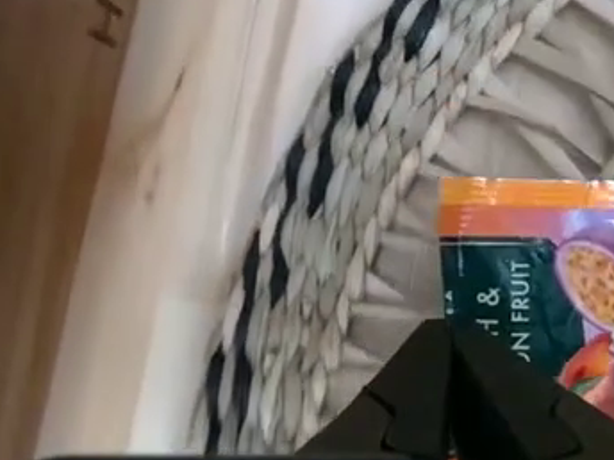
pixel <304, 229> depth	13.5 cm
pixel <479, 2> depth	12.6 cm
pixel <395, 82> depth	13.0 cm
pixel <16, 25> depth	12.3 cm
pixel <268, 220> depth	13.7 cm
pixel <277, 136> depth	14.0 cm
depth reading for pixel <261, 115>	14.1 cm
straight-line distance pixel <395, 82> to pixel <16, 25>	7.6 cm
